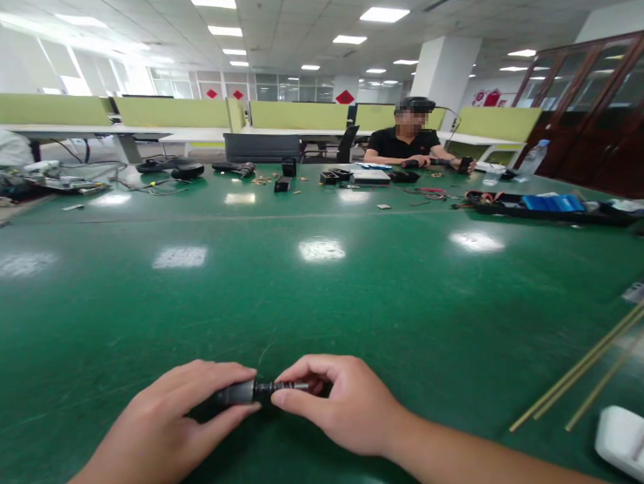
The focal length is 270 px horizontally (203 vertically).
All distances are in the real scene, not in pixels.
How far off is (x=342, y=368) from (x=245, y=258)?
360 millimetres

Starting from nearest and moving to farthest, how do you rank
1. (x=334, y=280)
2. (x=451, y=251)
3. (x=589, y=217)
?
(x=334, y=280) → (x=451, y=251) → (x=589, y=217)

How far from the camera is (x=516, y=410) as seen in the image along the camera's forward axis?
30.6cm

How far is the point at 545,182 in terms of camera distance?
1.32 m

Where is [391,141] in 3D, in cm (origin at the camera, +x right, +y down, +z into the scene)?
(43.8, -84.2, 169.6)

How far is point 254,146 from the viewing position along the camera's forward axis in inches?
61.99

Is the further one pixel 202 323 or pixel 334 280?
pixel 334 280

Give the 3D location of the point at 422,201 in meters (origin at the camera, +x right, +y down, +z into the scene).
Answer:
(0.343, -0.183, 0.935)

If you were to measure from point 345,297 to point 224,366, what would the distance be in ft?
0.79

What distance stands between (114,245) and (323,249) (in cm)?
47.3

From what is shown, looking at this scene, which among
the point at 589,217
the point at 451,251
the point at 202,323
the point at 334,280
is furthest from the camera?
the point at 589,217

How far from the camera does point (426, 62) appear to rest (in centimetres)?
499.7

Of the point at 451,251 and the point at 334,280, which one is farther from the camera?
the point at 451,251

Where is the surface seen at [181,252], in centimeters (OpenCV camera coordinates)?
(-30.3, 2.9, 57.2)

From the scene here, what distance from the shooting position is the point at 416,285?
0.50 m

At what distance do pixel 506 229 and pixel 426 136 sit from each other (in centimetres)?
118.5

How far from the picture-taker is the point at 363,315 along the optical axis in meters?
0.42

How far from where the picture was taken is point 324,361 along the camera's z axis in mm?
278

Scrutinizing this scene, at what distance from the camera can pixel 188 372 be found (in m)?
0.24

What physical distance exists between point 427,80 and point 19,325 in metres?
7.14

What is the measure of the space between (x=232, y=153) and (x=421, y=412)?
1706 mm

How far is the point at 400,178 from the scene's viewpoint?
1.14m
